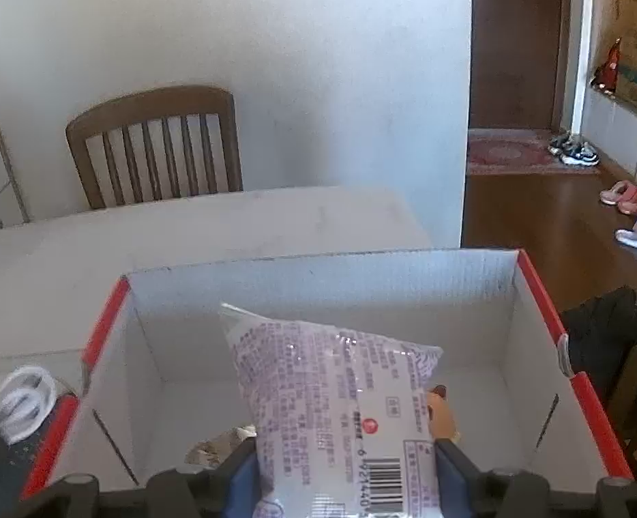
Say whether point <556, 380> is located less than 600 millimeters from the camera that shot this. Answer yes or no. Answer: Yes.
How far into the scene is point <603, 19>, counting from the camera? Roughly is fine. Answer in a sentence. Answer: From the look of it, point <603, 19> is 2345 millimeters from the camera.
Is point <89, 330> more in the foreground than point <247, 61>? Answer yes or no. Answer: Yes.
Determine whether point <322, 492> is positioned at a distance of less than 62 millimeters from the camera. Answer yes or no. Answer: No.
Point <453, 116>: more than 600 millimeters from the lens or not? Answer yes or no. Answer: Yes.
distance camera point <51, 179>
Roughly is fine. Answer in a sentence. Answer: Looking through the camera, point <51, 179> is about 1324 millimeters away.
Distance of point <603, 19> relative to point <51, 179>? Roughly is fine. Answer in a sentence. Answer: Going straight from point <51, 179> to point <603, 19> covers 2819 millimeters.
